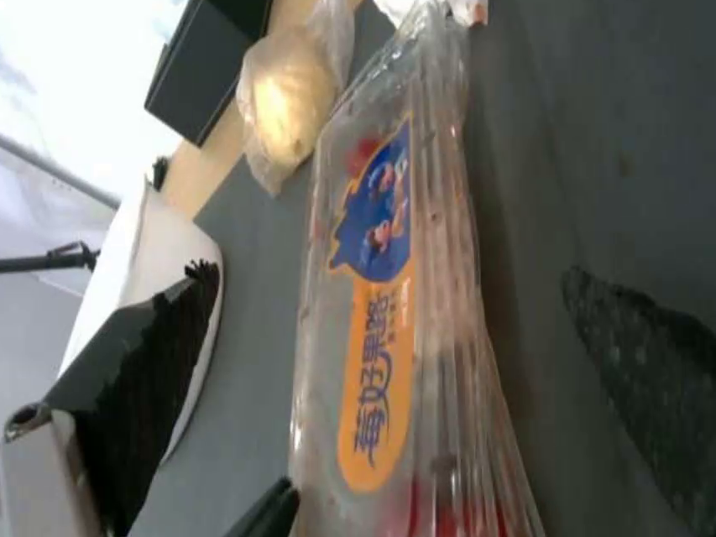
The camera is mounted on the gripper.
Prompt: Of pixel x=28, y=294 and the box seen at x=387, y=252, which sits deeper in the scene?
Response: That would be pixel x=28, y=294.

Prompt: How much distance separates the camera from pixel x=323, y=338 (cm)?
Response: 18.4 cm or so.

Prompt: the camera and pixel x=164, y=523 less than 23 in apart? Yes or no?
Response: yes

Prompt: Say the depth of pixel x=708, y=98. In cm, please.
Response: Around 13.5 cm.

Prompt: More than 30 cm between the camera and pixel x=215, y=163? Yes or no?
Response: yes

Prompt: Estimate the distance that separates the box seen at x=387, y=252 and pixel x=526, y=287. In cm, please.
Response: About 5.7 cm.

